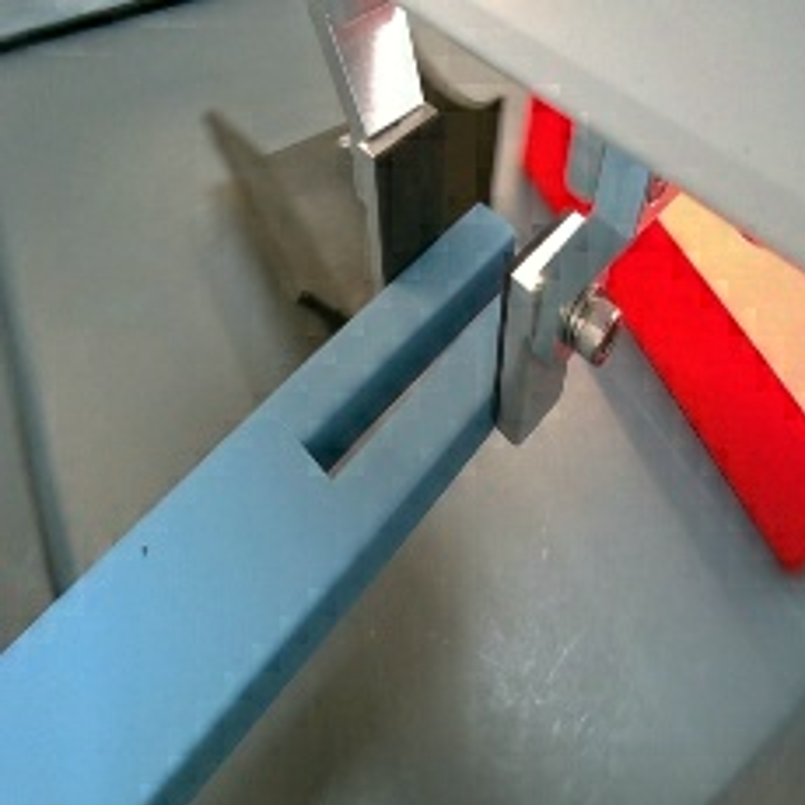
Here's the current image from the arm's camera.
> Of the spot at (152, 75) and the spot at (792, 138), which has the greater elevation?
It's the spot at (792, 138).
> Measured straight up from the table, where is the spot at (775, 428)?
Its height is 3.5 cm.
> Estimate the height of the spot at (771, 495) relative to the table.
Its height is 1.6 cm.
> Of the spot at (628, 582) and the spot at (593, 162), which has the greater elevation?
The spot at (593, 162) is higher.
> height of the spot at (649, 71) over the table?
Its height is 17.2 cm.
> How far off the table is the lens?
It's 20.6 cm up.
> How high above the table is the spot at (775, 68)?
It's 17.8 cm up.
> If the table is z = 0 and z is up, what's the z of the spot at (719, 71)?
Its height is 17.5 cm.
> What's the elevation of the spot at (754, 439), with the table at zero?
It's 2.4 cm up.
